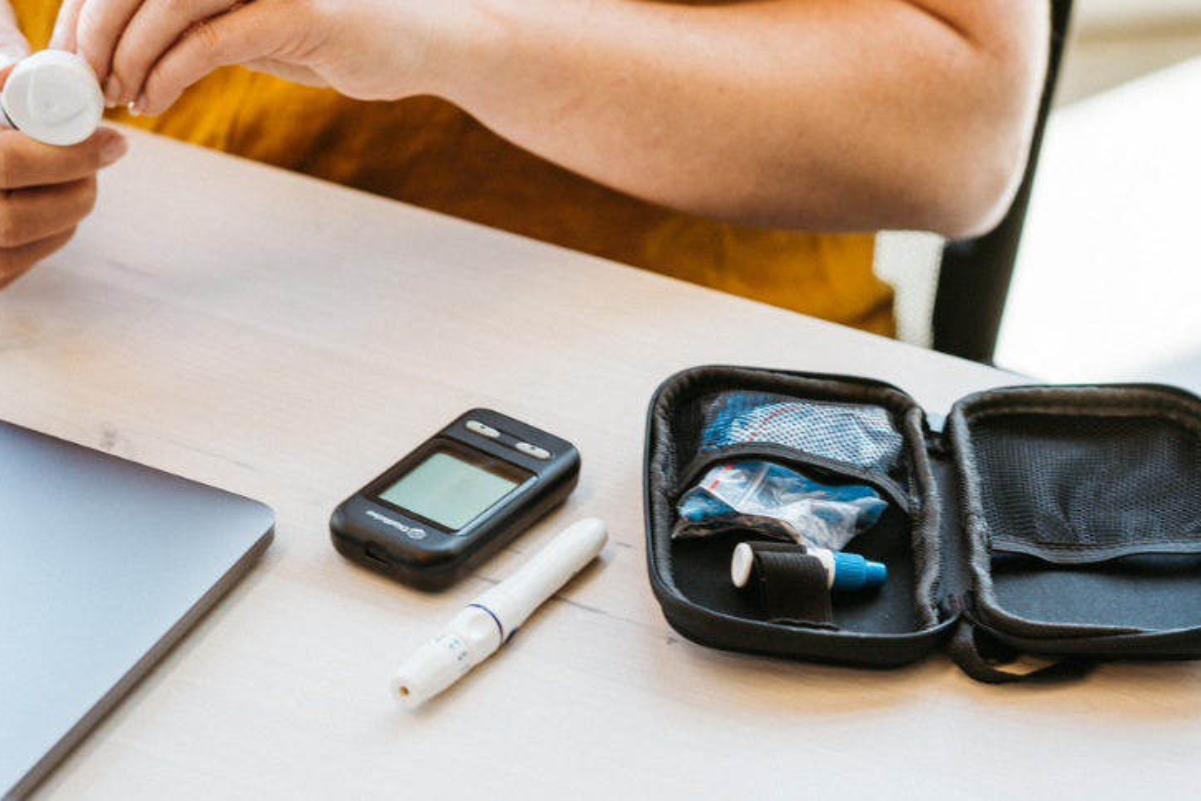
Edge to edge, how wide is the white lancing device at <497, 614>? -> 1.7 centimetres
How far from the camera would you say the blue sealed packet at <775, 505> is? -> 69.4 centimetres
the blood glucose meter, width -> 4.8 centimetres
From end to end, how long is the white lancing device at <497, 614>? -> 9.2 centimetres
